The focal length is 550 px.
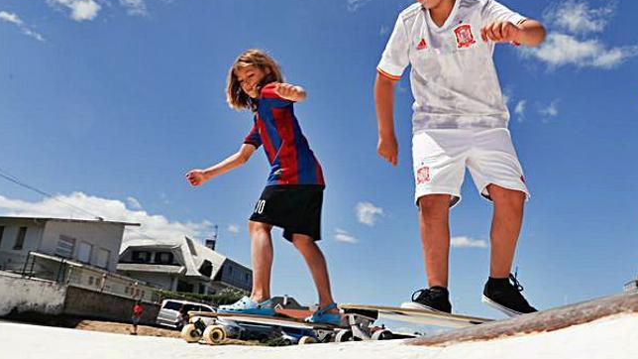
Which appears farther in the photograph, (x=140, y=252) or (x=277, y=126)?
(x=140, y=252)

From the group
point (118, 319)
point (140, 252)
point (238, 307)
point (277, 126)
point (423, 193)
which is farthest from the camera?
point (140, 252)

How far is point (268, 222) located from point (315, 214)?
31cm

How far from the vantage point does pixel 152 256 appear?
4277 cm

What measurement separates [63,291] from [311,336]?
17.1 meters

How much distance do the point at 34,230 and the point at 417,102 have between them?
32.5 meters

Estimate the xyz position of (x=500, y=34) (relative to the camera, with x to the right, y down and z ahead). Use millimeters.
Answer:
(809, -646, 2410)

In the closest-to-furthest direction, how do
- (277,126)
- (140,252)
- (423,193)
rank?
(423,193)
(277,126)
(140,252)

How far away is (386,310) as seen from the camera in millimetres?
2570

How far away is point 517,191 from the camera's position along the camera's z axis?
2.55m

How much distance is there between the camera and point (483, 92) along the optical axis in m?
2.77

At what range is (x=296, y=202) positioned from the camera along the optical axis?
342 centimetres

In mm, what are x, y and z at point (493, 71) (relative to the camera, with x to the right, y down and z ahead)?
(906, -557, 2809)

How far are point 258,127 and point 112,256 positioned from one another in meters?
34.8

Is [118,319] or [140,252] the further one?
[140,252]

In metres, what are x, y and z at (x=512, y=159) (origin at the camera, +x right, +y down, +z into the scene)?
(0.94, -0.10, 2.63)

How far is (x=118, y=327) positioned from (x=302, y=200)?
48.7 feet

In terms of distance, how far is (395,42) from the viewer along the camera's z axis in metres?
3.01

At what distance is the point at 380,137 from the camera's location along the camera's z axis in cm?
307

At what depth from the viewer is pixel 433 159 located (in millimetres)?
2673

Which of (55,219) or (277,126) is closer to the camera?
(277,126)

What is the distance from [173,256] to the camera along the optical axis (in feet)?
139

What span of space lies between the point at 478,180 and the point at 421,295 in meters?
0.61
